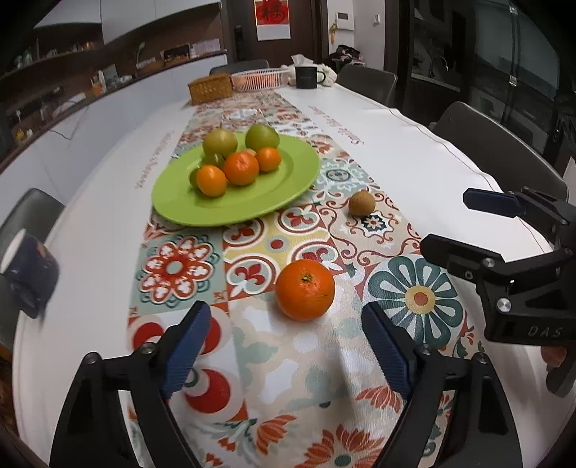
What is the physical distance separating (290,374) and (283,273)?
69 millimetres

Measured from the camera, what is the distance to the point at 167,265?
7.56 inches

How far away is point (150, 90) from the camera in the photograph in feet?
4.08

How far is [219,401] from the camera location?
116 millimetres

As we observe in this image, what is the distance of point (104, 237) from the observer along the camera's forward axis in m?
0.23

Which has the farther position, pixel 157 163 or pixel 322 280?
pixel 157 163

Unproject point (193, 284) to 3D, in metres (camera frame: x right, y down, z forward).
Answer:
(-0.079, 0.034, 0.177)

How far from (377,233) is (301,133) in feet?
0.86

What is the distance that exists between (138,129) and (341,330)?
0.88 m

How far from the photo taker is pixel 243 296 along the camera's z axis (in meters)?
0.17

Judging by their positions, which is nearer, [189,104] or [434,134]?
[434,134]

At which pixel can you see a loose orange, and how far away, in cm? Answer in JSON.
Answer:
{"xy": [305, 290], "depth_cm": 13.4}

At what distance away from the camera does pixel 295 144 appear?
296 mm

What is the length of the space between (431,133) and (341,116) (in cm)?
23.1

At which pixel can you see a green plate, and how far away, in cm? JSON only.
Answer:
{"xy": [234, 212], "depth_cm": 20.8}

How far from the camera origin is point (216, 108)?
22.73 inches

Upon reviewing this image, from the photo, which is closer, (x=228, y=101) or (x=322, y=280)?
(x=322, y=280)

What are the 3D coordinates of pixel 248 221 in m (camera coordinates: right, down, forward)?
(-0.037, -0.023, 0.222)

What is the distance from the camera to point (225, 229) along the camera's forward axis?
217 mm
